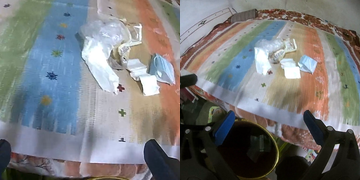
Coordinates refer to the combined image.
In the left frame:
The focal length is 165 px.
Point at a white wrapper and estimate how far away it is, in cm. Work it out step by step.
Location: (101, 69)
Edge pixels: (85, 37), (112, 93)
Size in pixels = √((112 − 85)² + (93 − 37)²) = 62 px
True size ≈ 12.8 cm
Depth = focal length × true size / size in pixels = 165 × 12.8 / 62 = 34.1 cm
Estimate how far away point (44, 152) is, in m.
0.256
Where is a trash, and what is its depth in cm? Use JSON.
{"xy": [117, 53], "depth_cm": 35.6}
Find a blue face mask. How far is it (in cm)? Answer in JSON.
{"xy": [163, 72], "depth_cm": 35.9}
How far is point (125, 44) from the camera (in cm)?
38.0
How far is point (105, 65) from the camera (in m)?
0.352
